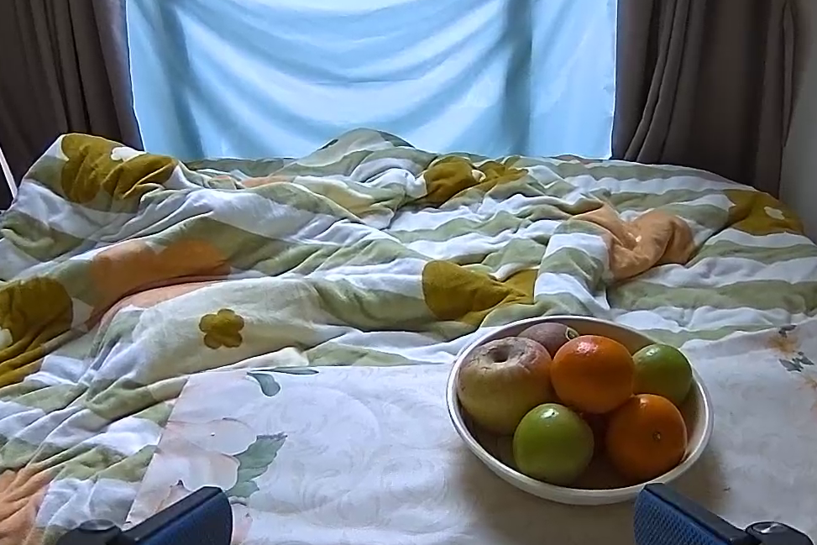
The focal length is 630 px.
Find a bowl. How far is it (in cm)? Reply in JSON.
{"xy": [489, 446], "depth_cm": 43.1}
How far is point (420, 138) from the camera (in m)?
1.601
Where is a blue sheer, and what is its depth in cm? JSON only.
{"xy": [471, 37], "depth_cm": 145.3}
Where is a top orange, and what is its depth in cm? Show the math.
Pixel: (592, 370)
Endpoints: (592, 335), (592, 413)
Apparent span = 413 - 335 = 78 px
Physical span ≈ 5.3 cm
Distance = focal length · physical span / apparent span = 630 · 5.3 / 78 = 42.8 cm
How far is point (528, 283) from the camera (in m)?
0.933
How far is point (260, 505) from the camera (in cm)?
41.0
